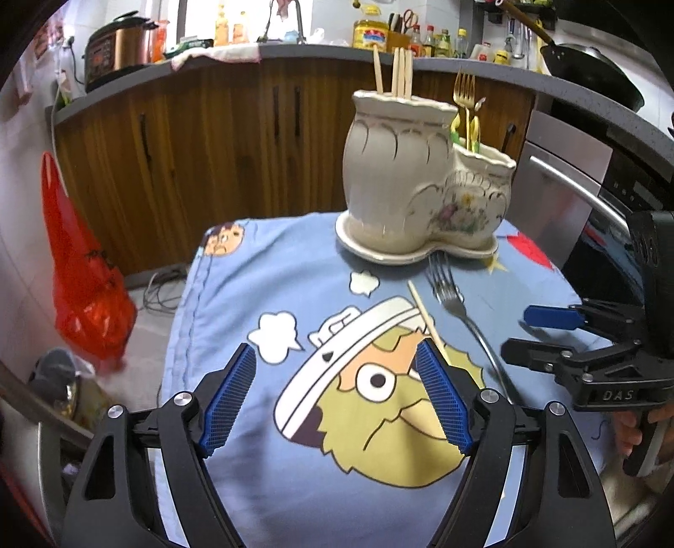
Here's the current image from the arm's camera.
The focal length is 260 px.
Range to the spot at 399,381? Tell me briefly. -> The depth is 160 mm.
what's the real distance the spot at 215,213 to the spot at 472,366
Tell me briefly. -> It comes to 837 mm.
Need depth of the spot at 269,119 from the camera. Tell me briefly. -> I'd say 635 mm.
